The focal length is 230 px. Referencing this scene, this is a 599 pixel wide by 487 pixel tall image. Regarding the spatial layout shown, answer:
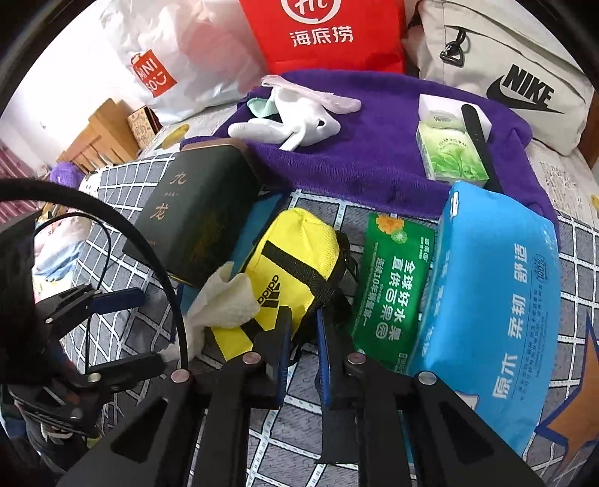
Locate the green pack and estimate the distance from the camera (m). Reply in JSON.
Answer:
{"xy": [393, 295], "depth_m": 0.150}

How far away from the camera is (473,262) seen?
0.092 m

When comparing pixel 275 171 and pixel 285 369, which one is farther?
pixel 275 171

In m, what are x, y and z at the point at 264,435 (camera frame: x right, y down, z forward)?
(-0.028, 0.126, 0.122)

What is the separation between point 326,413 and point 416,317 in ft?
0.287

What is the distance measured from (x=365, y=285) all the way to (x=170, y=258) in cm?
13.5

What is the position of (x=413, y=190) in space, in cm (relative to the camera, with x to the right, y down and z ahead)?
(7.8, -4.6, 14.6)

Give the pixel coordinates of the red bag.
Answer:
[321,33]

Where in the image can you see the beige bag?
(524, 75)

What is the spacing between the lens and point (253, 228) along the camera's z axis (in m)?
0.201

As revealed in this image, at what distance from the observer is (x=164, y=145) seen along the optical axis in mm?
340

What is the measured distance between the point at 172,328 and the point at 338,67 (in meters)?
0.396

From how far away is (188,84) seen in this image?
0.272 m

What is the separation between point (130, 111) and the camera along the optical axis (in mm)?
575

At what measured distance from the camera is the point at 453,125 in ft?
0.542

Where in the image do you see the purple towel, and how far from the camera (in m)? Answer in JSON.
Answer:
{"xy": [374, 157], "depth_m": 0.200}

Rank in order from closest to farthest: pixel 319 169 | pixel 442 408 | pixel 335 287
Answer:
1. pixel 442 408
2. pixel 335 287
3. pixel 319 169

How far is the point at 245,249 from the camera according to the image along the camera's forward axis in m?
0.193

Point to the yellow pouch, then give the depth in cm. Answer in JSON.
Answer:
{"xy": [295, 270], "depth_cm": 13.4}

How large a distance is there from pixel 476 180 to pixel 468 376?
15.2cm

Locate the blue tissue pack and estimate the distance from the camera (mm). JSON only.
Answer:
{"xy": [498, 311], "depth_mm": 77}

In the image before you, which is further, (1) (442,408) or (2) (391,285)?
(2) (391,285)

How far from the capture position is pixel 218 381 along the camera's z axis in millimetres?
65
